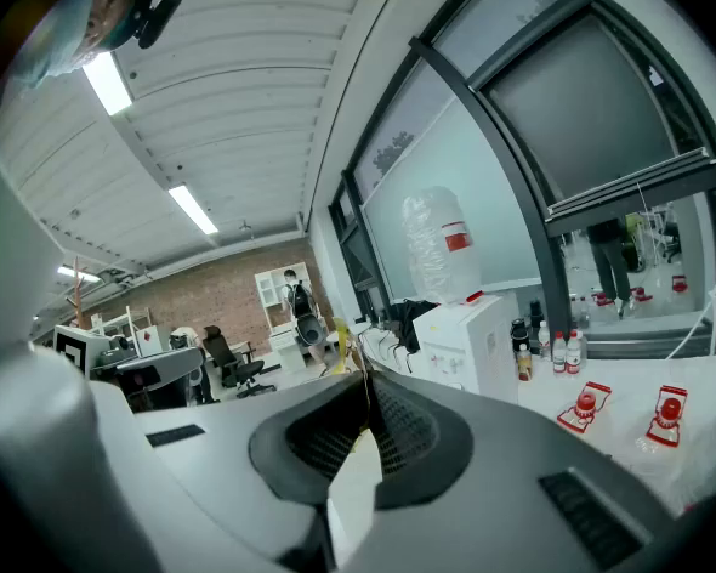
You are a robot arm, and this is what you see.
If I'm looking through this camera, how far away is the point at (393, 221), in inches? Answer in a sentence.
The distance between the lens and the point at (393, 221) is 79.0 inches.
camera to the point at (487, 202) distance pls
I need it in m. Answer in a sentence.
From where the picture was taken, the point at (487, 202) is about 0.977 meters away.
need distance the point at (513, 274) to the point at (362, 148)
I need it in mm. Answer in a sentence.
Going straight from the point at (513, 274) to the point at (362, 148) covers 2337 millimeters.
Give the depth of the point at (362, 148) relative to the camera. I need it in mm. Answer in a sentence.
The point at (362, 148) is at a depth of 2104 millimeters.
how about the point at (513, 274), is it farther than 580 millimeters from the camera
yes
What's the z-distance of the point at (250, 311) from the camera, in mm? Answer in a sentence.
Along the camera's viewing axis, the point at (250, 311) is 4018 millimeters out.
